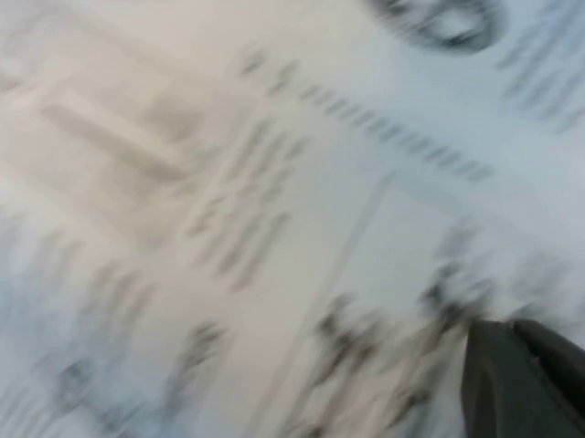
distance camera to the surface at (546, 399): 3.2 inches
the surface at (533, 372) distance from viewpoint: 3.5 inches
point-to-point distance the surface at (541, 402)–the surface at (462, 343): 1.6 inches
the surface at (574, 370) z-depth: 3.5 inches
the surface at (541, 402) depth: 3.2 inches
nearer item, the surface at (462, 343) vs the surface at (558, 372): the surface at (558, 372)
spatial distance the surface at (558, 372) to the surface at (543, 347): 0.3 inches
